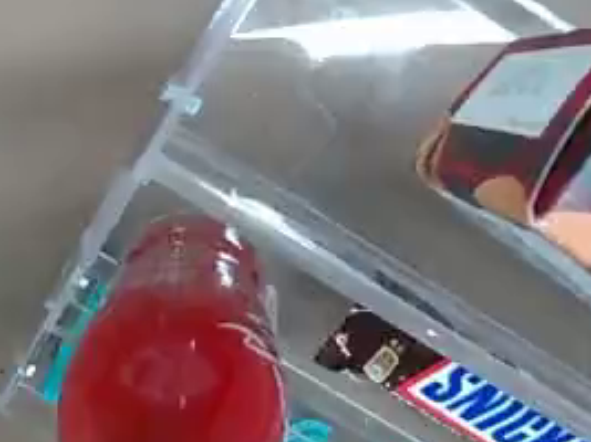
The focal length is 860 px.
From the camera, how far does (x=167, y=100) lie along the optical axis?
195mm

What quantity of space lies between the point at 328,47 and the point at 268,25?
1.5cm

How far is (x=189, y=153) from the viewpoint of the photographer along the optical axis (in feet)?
0.696

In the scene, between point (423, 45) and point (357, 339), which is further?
point (357, 339)

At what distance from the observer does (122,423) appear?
0.526 feet

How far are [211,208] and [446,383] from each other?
11.6 cm

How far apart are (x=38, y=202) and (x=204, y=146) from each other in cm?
17.6

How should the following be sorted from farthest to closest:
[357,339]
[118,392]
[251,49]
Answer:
[357,339]
[251,49]
[118,392]

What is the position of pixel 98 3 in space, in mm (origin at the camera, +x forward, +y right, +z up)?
(349, -82, 90)

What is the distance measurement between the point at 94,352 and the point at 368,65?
0.301ft

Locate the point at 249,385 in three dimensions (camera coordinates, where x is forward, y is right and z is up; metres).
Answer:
(0.175, -0.010, -0.034)

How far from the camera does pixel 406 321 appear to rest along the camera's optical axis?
8.82 inches

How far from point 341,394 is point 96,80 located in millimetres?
172

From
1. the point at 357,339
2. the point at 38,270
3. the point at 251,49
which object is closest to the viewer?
the point at 251,49

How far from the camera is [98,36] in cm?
35.2

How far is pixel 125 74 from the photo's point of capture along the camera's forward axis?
35.6 cm

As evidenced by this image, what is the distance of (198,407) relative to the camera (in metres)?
0.164

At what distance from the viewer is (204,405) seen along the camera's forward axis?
0.542 ft

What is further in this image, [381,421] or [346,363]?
[381,421]

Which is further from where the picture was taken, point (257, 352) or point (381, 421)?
point (381, 421)

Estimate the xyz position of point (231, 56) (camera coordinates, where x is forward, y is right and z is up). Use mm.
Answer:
(201, -15, 39)

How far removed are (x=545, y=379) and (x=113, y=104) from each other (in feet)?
0.665

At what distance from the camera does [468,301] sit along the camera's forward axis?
0.239m
